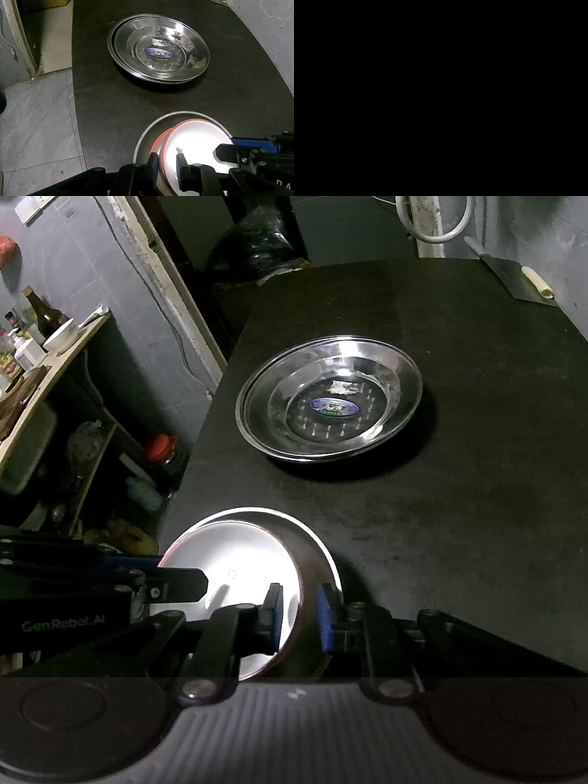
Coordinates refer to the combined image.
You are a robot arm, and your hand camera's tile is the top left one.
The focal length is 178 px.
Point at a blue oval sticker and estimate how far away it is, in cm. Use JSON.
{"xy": [159, 53], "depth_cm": 29.4}
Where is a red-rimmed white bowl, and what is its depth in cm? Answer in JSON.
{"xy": [198, 143], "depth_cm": 18.7}
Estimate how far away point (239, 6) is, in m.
0.470
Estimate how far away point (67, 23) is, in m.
1.222
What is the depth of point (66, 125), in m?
0.911
